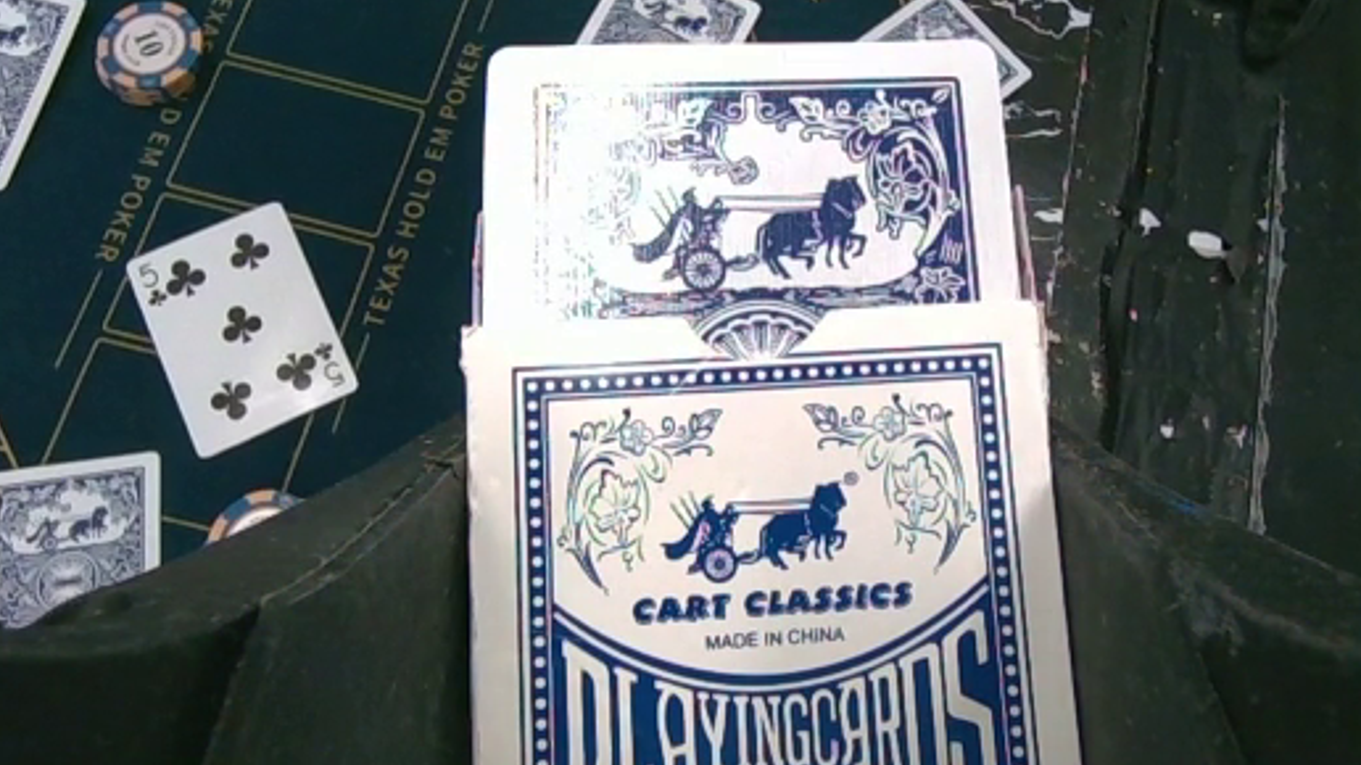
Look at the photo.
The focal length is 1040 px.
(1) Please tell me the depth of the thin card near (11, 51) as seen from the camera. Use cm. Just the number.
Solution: 42.2
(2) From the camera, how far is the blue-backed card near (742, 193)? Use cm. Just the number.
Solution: 12.3
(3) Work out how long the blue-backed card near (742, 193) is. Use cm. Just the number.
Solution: 6.2
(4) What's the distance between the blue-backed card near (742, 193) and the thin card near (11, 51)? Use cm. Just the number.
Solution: 44.2
